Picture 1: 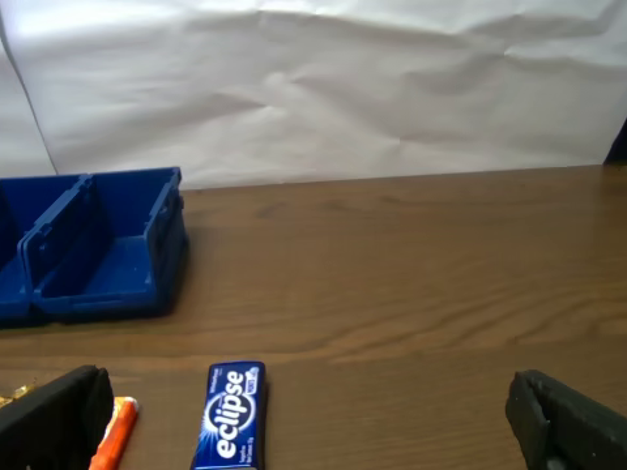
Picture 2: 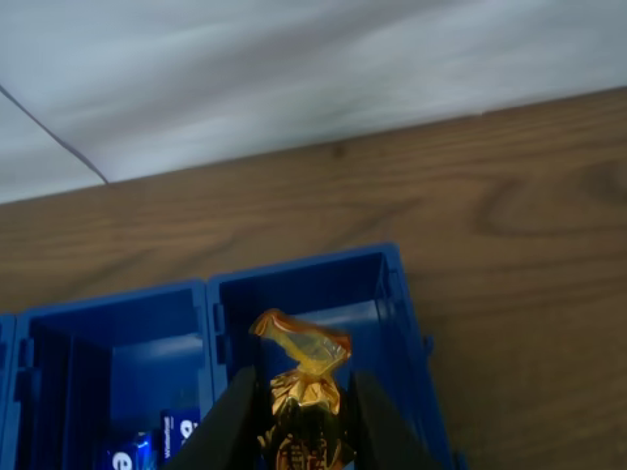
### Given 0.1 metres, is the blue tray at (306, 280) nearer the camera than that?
no

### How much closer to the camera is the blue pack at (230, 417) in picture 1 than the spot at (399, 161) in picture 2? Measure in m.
0.07 metres

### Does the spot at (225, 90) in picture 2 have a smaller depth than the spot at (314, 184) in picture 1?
yes

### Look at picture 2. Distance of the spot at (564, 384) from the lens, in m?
about 0.26 metres

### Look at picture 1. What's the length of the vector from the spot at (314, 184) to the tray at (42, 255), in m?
about 0.36 metres

